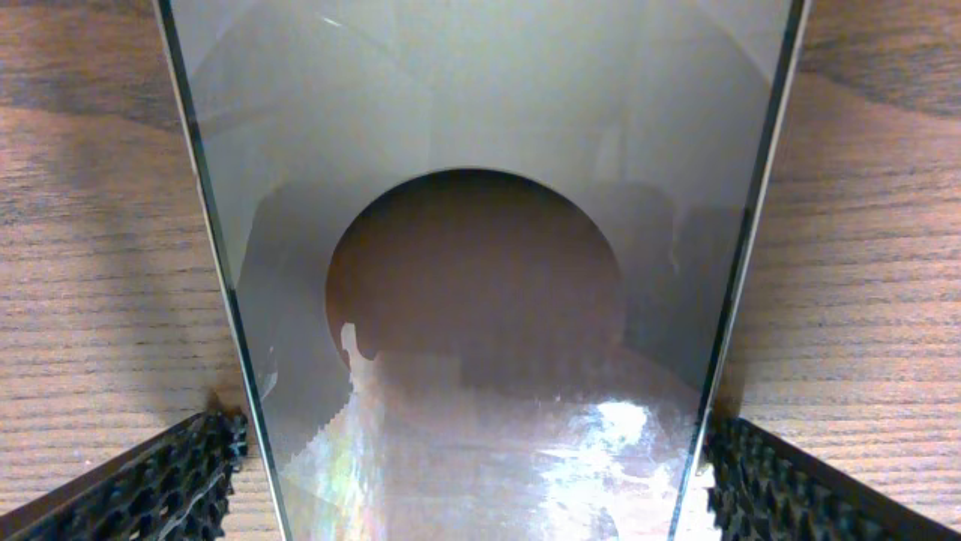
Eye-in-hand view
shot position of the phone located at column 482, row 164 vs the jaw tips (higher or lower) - higher
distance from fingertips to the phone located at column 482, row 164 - 55 millimeters
